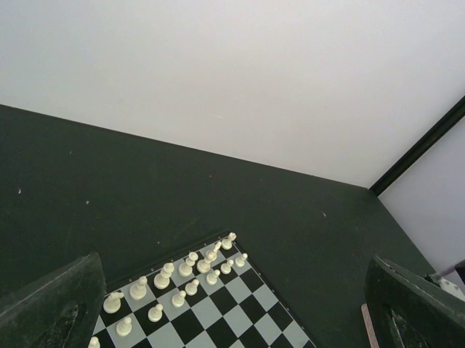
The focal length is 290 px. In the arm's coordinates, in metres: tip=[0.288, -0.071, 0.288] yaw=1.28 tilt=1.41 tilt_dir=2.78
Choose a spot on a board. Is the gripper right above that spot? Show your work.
Board: at (237, 312)
Going straight down, the gripper lands: below the image
Error right in the image ≈ 0.126 m
Error up in the image ≈ 0.144 m
Image right, in the arm's axes = (cos(yaw), sin(yaw)) = (cos(1.28), sin(1.28)) = (0.287, 0.958)
Image up, in the arm's axes = (-sin(yaw), cos(yaw)) = (-0.958, 0.287)
Move = error right × image right + error up × image up = 0.126 × (0.287, 0.958) + 0.144 × (-0.958, 0.287) = (-0.102, 0.162) m
Target = tip + move = (0.288, -0.071) + (-0.102, 0.162) = (0.186, 0.091) m
Distance to move = √((-0.102)² + 0.162²) = 0.191 m
Lined up (within 0.02 m)? 0.191 ≥ 0.02, so no
